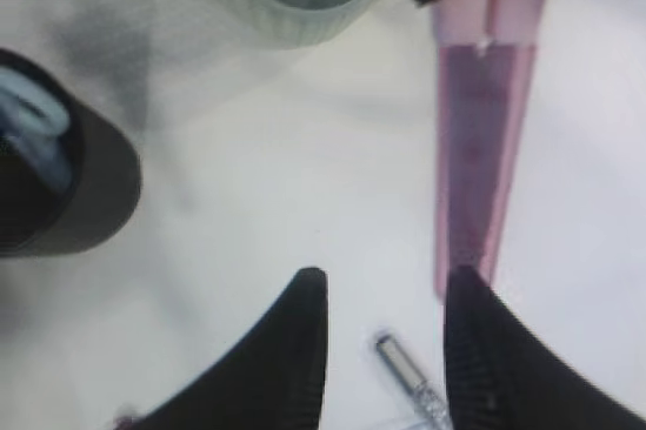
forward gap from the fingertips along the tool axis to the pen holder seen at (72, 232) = 11 cm.
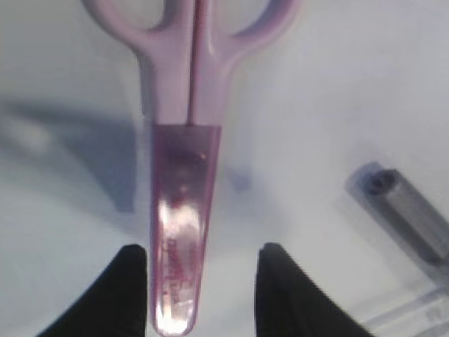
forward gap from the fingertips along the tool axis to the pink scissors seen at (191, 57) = 3 cm.
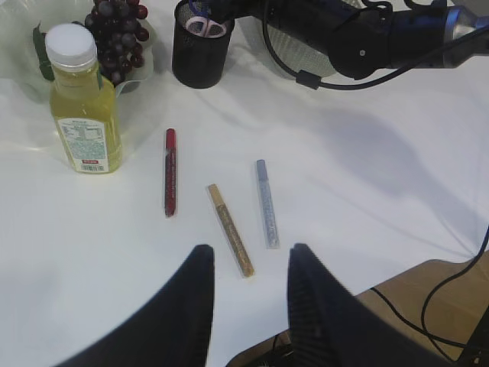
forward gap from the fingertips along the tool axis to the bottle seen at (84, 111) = 27 cm.
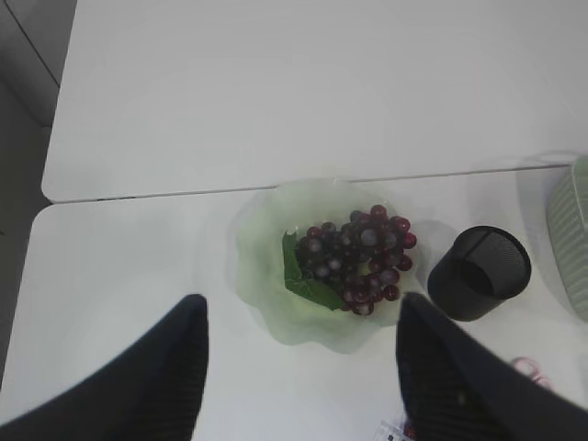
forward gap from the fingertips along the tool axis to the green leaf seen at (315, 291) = 36 cm.
